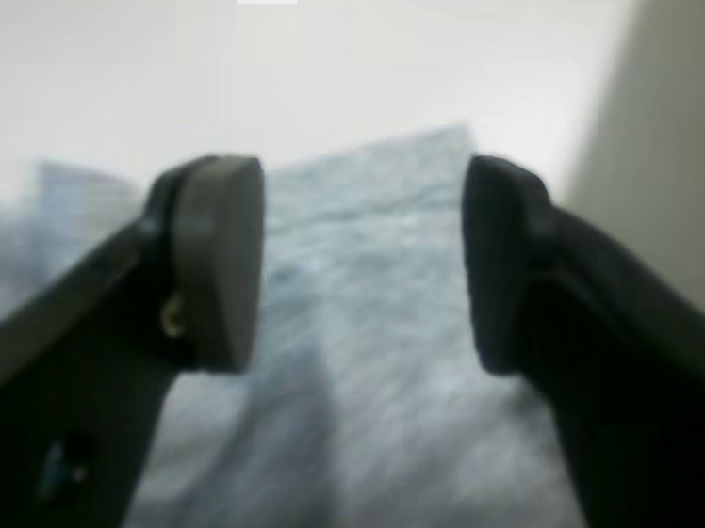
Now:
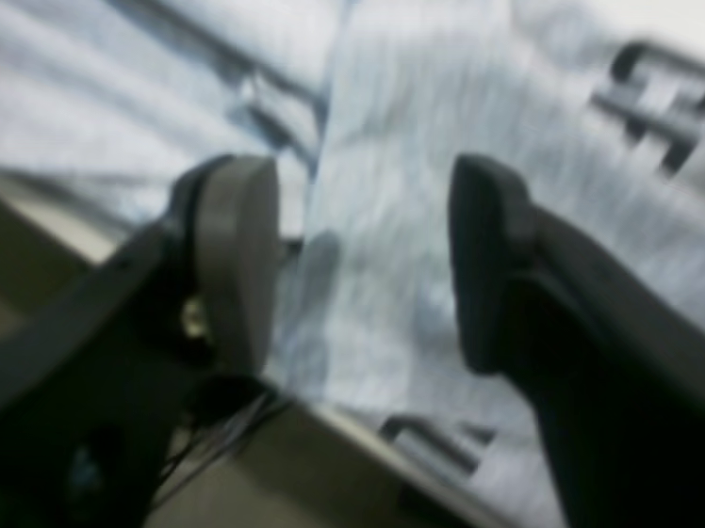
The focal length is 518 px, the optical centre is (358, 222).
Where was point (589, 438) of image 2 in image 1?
on the gripper
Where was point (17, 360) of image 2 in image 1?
on the gripper
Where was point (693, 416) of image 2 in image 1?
on the gripper
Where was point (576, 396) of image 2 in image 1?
on the gripper
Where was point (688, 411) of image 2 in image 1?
on the gripper
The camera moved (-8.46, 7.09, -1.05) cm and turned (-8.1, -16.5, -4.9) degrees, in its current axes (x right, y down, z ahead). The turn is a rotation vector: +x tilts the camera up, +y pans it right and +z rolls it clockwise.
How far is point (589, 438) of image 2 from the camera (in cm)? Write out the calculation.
Same point in image 1: it moves with the camera, so can't triangulate
Depth by eye ≈ 7.0 cm
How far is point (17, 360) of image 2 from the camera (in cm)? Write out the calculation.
Same point in image 1: it moves with the camera, so can't triangulate
Depth by eye ≈ 6.0 cm
